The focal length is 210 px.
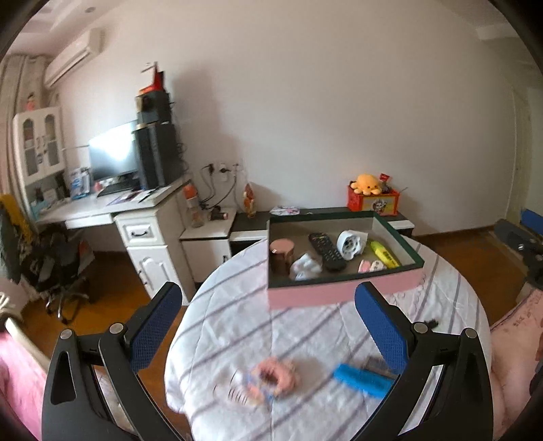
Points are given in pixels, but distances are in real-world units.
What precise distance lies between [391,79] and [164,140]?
160.4 centimetres

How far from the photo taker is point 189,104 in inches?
46.06

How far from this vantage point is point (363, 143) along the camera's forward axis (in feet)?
4.151

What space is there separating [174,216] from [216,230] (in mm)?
254

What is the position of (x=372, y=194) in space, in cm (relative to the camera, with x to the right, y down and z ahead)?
(66.9, -18.1, 119.6)

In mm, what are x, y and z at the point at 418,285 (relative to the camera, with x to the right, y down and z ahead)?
(288, 117, 305)

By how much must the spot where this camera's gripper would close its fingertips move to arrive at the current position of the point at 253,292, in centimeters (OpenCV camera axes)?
(-2.2, 8.6, 22.2)

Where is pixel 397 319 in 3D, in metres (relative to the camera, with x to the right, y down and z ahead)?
(0.054, 0.040, 0.067)

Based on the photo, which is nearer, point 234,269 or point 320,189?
point 234,269

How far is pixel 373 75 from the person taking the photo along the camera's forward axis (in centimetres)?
104.8

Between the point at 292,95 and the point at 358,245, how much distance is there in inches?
45.06

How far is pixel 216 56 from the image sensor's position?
1.030 meters

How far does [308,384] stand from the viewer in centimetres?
19.3

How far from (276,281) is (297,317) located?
6.7 cm

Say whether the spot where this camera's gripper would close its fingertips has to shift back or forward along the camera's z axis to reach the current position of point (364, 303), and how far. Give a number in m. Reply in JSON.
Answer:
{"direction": "back", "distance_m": 0.039}

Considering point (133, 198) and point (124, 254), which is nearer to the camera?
point (133, 198)

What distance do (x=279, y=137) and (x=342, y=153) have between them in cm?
43.7

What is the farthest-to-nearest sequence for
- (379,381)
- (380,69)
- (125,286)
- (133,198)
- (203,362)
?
1. (125,286)
2. (380,69)
3. (133,198)
4. (203,362)
5. (379,381)

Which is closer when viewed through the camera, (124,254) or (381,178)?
(381,178)

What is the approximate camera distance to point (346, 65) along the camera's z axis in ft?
3.413

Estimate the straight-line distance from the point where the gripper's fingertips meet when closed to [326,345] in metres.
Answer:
0.191

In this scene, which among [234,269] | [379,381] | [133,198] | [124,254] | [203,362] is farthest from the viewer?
[124,254]

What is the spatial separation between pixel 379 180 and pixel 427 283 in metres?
1.246

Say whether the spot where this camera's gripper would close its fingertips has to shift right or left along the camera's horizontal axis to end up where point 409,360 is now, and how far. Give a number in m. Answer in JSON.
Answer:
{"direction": "right", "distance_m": 0.047}

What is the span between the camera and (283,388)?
0.578 ft

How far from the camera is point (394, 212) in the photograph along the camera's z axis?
1.243m

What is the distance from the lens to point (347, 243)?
0.414m
